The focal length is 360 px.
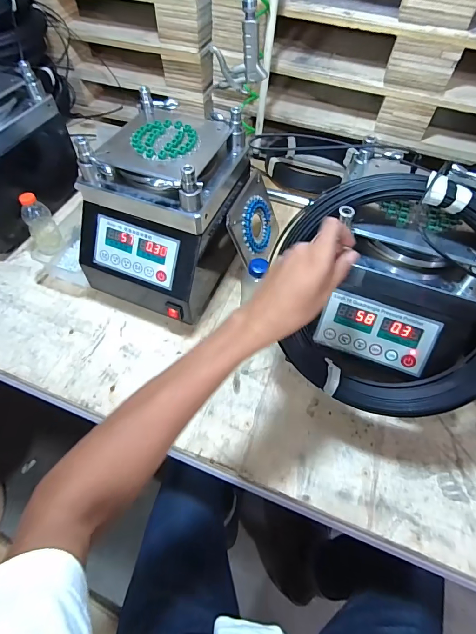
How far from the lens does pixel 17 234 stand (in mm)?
827

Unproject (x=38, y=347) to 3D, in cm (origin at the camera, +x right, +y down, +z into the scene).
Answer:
(-36.2, 4.8, 66.2)

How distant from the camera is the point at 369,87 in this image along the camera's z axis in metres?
0.79

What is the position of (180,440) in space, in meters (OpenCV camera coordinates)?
(-0.089, 0.185, 0.582)

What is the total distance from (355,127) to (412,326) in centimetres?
65.3

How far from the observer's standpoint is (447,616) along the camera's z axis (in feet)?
3.76

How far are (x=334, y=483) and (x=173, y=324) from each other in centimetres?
36.8

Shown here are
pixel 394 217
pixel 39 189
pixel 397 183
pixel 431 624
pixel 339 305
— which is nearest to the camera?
pixel 397 183

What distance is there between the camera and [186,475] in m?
0.72

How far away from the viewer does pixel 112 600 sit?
61.7 cm

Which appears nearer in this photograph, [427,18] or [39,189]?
[427,18]

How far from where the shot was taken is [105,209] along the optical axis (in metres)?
0.58

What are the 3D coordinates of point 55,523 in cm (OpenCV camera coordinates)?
(-14.5, 16.0, 30.8)

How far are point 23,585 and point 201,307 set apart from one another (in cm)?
49.9

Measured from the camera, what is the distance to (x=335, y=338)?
53.0 centimetres

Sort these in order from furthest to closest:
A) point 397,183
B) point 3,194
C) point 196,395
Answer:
point 3,194, point 397,183, point 196,395

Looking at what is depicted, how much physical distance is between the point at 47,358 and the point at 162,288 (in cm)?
25.1

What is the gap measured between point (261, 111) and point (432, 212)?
607 mm

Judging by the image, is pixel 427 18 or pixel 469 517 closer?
pixel 469 517

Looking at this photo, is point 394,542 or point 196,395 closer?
point 196,395

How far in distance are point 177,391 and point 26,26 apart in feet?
3.56

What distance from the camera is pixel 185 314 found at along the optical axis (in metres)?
0.64

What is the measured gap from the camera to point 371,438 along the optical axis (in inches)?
22.81
